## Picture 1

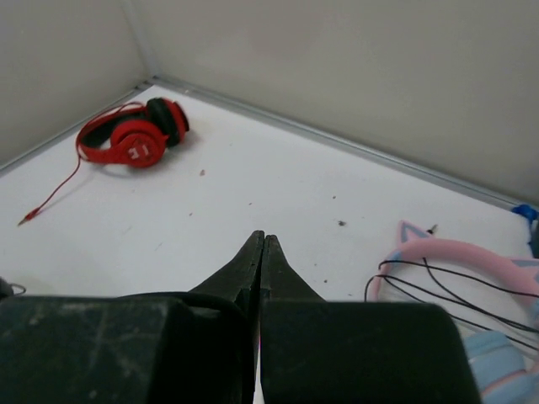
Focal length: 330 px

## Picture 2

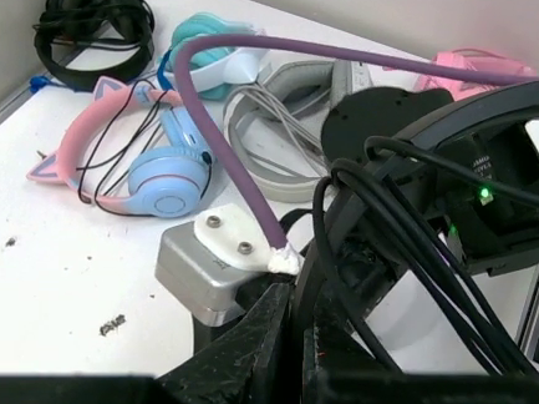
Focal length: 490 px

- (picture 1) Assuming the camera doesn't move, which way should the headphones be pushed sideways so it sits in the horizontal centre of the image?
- Left
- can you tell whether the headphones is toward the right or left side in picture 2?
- Left
